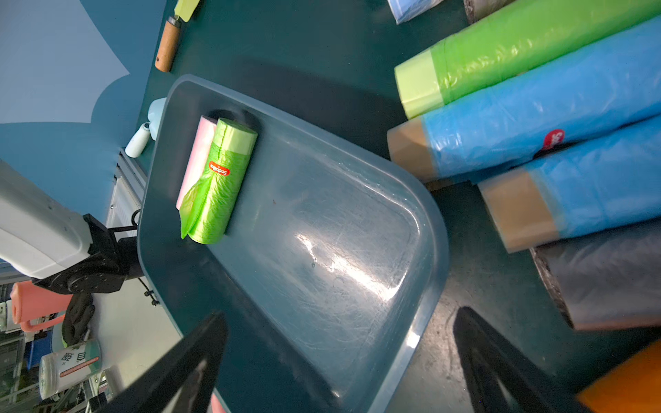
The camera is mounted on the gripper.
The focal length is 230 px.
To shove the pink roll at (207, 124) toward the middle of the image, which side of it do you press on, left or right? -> left
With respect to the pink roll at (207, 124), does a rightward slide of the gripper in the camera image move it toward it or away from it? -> away from it
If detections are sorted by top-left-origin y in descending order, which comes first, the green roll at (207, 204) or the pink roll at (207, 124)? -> the green roll
